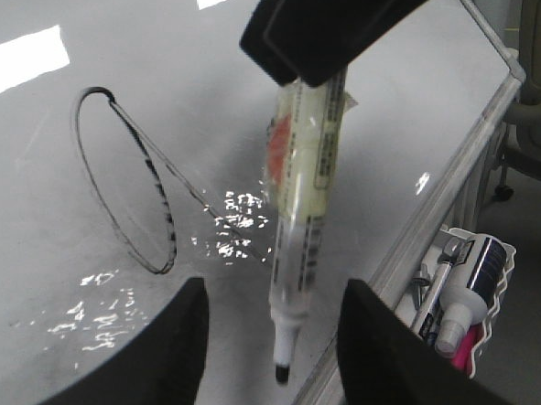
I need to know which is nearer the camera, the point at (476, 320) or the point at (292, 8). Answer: The point at (292, 8) is closer.
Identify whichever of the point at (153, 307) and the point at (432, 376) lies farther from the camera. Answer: The point at (153, 307).
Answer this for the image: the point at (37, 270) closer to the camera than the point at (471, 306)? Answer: Yes
